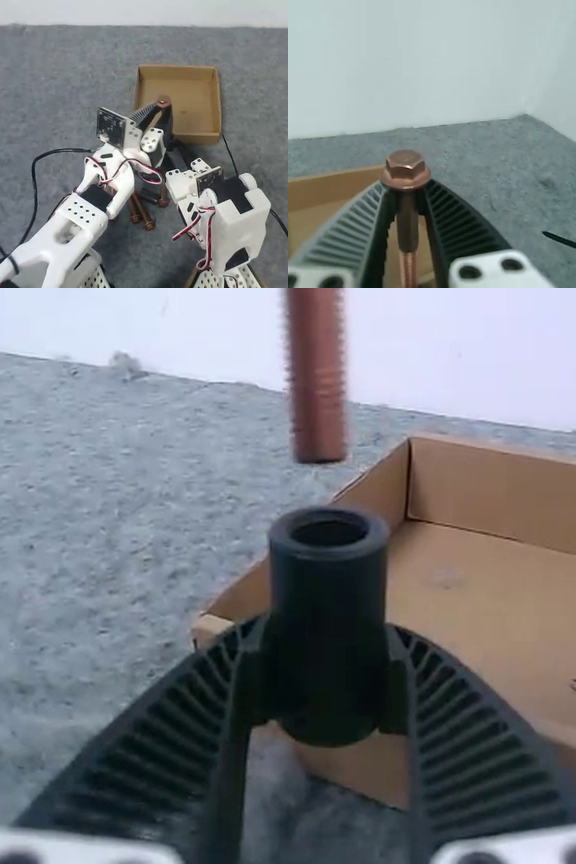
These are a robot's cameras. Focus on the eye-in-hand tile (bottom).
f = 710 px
Query: What is the distance between the camera and the black sleeve at [327, 585]? In centimetres, please.
Result: 11.3
Query: So how long's the black sleeve at [327, 585]? In centimetres, please.
Result: 4.2
Query: I'd like to know the distance between the bolt at [310, 320] and the black sleeve at [327, 585]. In centimetres, please.
Result: 4.1
Query: Would the black sleeve at [327, 585] make it through a 0.99 centimeters-wide passage?
Result: No
